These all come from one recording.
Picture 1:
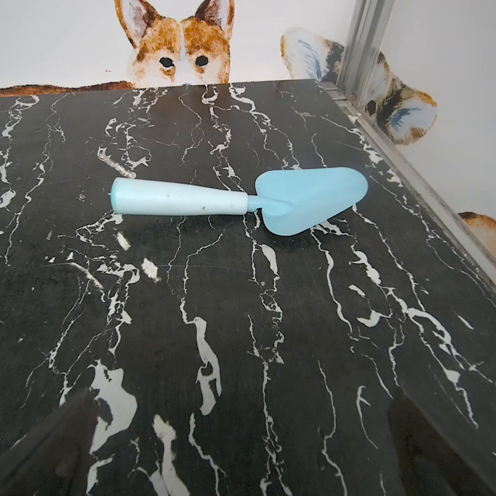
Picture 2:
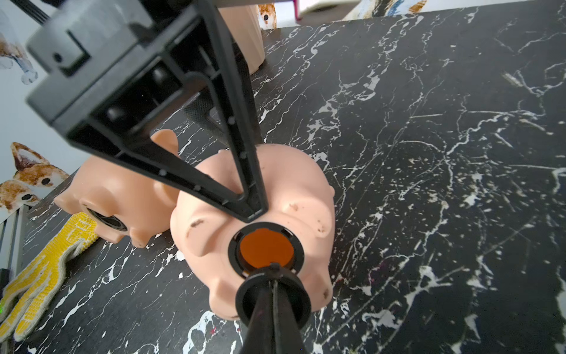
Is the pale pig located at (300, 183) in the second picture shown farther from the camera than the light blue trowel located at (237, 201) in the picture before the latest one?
No.
